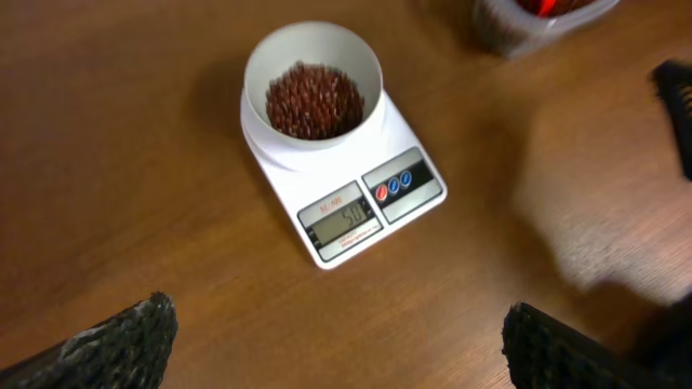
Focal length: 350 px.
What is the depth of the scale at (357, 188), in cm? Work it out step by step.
Physical size ≈ 15.2 cm
Opposite edges: (273, 189), (400, 115)
Size in the image = √((400 - 273)² + (189 - 115)²) = 147 px
Depth = focal length · physical size / size in the image = 350 · 15.2 / 147 = 36.2 cm
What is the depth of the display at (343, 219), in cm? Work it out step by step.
Physical size ≈ 5.0 cm
Opposite edges: (317, 235), (362, 209)
Size in the image = √((362 - 317)² + (235 - 209)²) = 52 px
Depth = focal length · physical size / size in the image = 350 · 5.0 / 52 = 33.7 cm
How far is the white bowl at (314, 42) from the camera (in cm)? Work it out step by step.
Physical size ≈ 12.0 cm
Opposite edges: (244, 85), (382, 85)
Size in the image = 382 - 244 = 138 px
Depth = focal length · physical size / size in the image = 350 · 12.0 / 138 = 30.4 cm
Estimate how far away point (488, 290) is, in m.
0.350
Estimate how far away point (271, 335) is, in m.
0.326
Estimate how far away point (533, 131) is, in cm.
40.4
